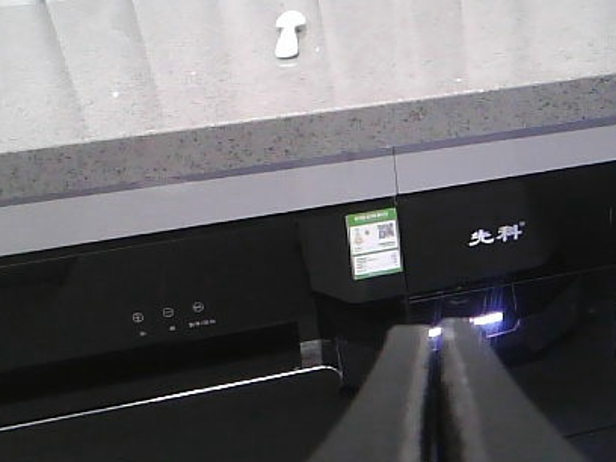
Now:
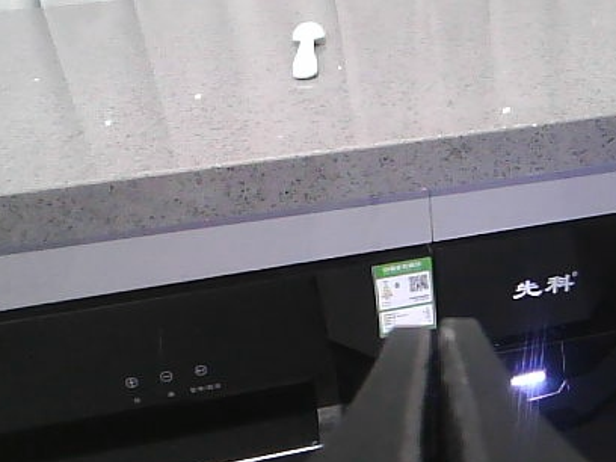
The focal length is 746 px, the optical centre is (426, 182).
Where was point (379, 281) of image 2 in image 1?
[352, 229]
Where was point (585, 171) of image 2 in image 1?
[527, 132]
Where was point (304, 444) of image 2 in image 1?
[289, 369]
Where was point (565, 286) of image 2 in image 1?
[514, 234]
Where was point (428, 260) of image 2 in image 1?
[393, 210]
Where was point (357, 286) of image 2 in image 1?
[332, 233]
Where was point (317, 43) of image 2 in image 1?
[299, 28]
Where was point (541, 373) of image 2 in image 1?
[499, 314]
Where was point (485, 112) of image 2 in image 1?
[441, 82]
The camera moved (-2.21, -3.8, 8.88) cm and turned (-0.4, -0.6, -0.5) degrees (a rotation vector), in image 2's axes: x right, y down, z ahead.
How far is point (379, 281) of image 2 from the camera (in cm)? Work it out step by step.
Match in image 1: (352, 229)
Lens distortion: small
Corrected for the turn = (352, 229) rotated by (0.4, 0.6, 0.5) degrees = (360, 223)
Disparity in y = 223 - 281 = -58 px
Pixels from centre = 223 - 182 = 41 px
Depth = (focal length * move down - pixels from centre * move ahead) / disparity = (746 * (-3.8) - 41 * 8.88) / (-58) = (-2834.8 - 364.08) / (-58) = -3198.88 / (-58) = 55.2 cm
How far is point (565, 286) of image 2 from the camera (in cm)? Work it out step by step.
Match in image 1: (514, 234)
Lens distortion: small
Corrected for the turn = (514, 234) rotated by (0.4, 0.6, 0.5) degrees = (521, 230)
Disparity in y = 230 - 286 = -56 px
Pixels from centre = 230 - 182 = 48 px
Depth = (focal length * move down - pixels from centre * move ahead) / disparity = (746 * (-3.8) - 48 * 8.88) / (-56) = (-2834.8 - 426.24) / (-56) = -3261.04 / (-56) = 58.2 cm
